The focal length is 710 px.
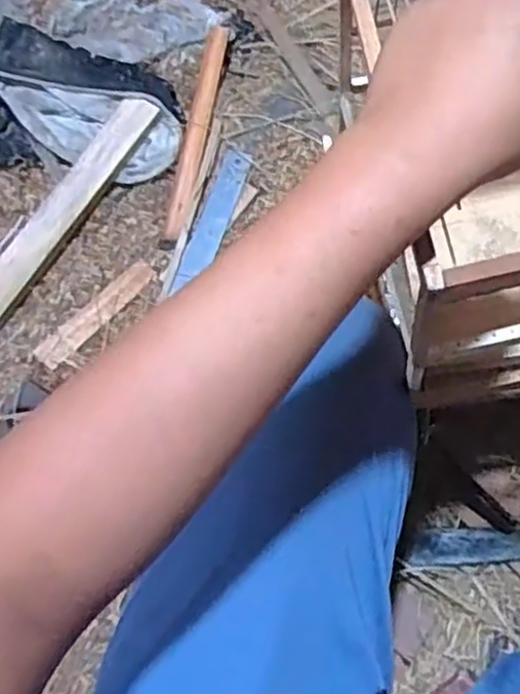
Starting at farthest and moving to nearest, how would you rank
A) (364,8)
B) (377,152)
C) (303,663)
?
(303,663) → (364,8) → (377,152)

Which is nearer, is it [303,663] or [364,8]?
[364,8]

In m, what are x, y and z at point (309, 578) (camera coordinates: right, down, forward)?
(0.033, 0.137, 0.456)

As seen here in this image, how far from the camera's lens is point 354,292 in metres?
0.29

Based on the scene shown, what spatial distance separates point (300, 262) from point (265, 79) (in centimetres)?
83.3

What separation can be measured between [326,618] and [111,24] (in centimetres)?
90.5

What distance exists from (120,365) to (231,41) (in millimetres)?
863

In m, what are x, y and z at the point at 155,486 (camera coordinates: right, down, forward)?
(-0.040, 0.053, 0.304)

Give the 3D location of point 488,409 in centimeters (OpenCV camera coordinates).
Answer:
(26.1, 6.8, 79.6)

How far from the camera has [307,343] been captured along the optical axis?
29.8cm

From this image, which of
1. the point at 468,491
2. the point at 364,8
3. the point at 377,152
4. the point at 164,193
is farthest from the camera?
the point at 164,193

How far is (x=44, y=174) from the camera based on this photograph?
1.00m

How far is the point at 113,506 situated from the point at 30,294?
0.72 meters

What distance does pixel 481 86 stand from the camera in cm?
27.7

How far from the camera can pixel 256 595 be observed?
0.45 m

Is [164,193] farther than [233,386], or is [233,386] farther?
[164,193]

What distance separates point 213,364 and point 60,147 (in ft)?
2.59

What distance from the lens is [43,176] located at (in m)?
0.99

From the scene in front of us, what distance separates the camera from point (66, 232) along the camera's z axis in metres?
0.97

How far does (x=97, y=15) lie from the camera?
41.18 inches

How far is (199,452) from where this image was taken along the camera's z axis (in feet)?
1.00

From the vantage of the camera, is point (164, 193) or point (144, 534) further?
point (164, 193)
